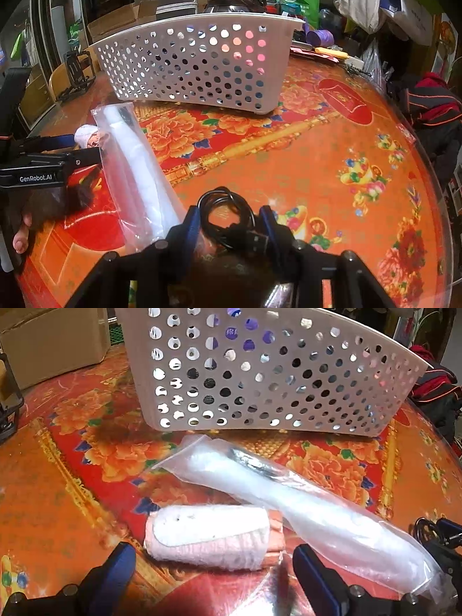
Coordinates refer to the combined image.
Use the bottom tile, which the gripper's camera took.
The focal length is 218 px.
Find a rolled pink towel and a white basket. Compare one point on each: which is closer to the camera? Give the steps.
Rolled pink towel: at (209, 541), depth ~ 10.4 cm
White basket: at (255, 368), depth ~ 12.9 cm
Depths: 10.4 < 12.9
Answer: rolled pink towel
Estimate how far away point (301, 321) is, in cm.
9.7
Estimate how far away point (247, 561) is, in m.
0.105
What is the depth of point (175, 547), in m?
0.104
